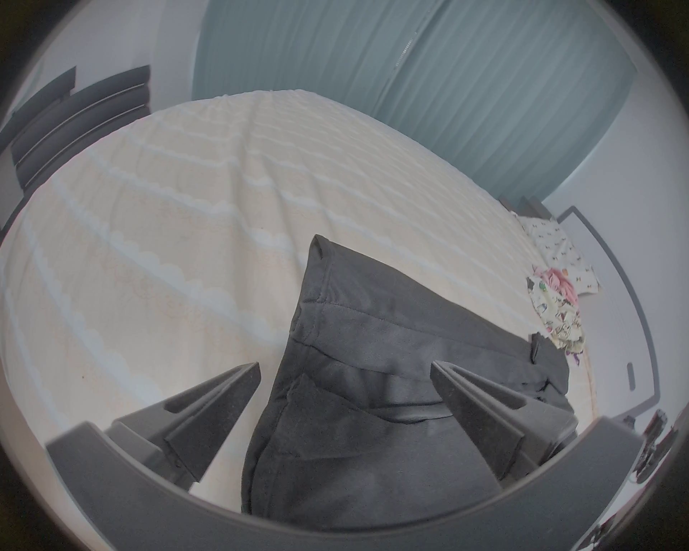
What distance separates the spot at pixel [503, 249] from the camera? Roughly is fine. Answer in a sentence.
I'd estimate 456 mm.
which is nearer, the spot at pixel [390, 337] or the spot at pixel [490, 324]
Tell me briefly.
Should be the spot at pixel [390, 337].
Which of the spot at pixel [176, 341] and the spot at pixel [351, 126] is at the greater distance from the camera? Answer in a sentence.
That's the spot at pixel [351, 126].
